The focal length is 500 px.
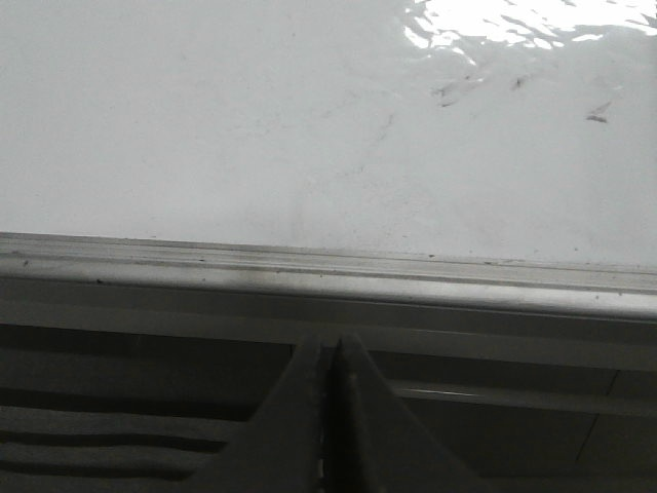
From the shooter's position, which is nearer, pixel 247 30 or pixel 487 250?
pixel 487 250

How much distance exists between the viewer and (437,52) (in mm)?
215

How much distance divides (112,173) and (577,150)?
19.5cm

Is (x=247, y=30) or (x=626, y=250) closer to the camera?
(x=626, y=250)

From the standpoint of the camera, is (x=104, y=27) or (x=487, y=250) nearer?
(x=487, y=250)

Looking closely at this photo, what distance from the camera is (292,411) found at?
0.08 m

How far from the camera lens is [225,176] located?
0.22 meters

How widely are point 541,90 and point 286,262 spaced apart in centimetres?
12.6

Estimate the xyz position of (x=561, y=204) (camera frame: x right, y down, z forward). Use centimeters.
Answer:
(9.2, -0.8, 20.1)

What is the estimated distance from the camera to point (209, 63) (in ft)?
0.74

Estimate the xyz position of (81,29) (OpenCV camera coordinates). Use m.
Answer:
(-0.113, -0.090, 0.233)

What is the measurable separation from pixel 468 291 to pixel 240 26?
0.15 m

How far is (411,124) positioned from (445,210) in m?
0.04

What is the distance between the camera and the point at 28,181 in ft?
0.75

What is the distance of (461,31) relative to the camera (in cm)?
21.5

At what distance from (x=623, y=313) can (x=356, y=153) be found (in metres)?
0.12

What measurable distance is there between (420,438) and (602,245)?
0.16 m

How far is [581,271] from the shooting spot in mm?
198

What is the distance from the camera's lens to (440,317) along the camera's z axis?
0.656 ft

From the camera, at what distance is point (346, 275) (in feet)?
0.68

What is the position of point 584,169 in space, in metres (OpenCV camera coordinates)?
(0.101, -0.022, 0.202)
